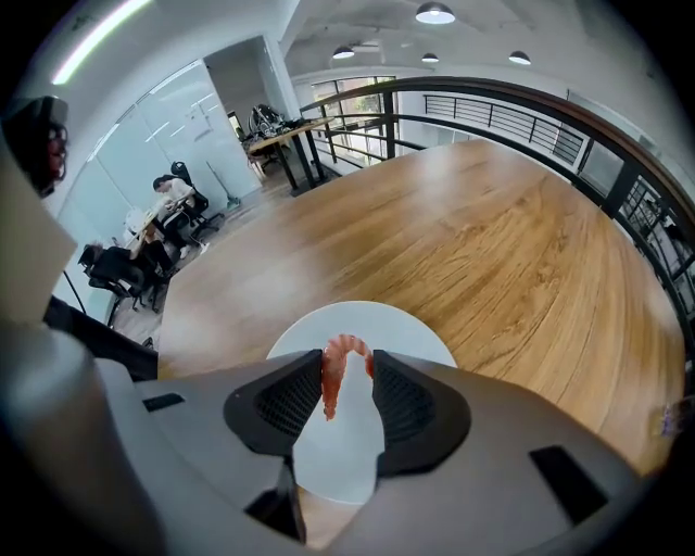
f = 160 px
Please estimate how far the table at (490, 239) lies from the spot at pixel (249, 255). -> roughly 31.2 cm
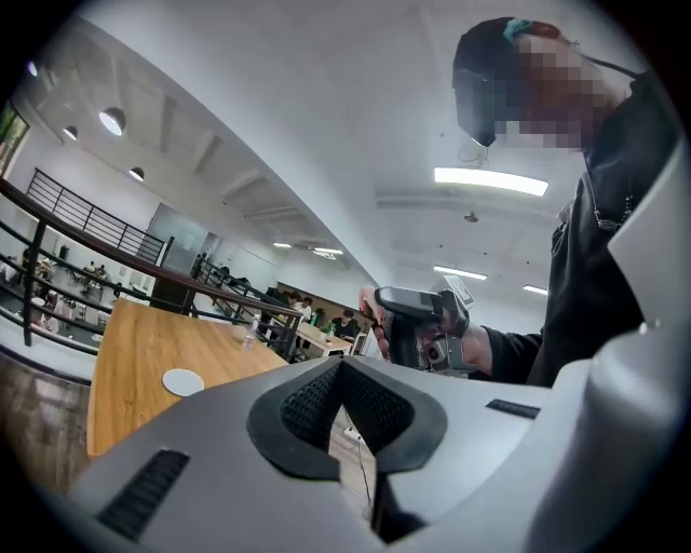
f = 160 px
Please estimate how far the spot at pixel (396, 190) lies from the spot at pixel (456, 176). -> roughly 138.1 cm
